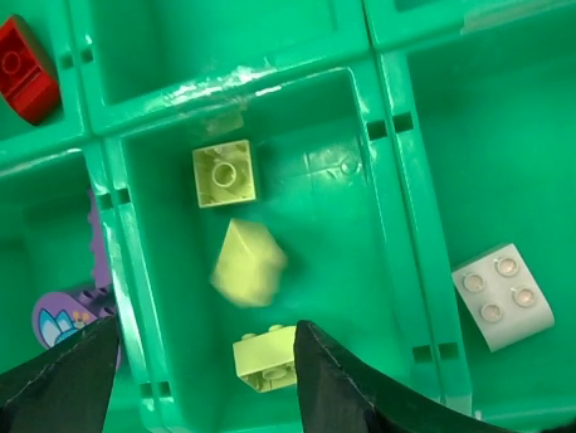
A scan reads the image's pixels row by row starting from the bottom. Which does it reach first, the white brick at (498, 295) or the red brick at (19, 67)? The white brick
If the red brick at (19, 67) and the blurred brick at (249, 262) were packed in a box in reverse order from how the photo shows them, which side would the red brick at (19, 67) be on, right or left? Right
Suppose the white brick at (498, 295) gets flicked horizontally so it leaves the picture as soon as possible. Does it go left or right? Right
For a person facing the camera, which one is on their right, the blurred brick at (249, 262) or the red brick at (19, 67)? The red brick
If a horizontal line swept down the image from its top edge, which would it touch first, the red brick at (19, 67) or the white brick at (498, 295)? The red brick
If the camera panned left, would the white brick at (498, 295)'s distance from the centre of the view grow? Yes
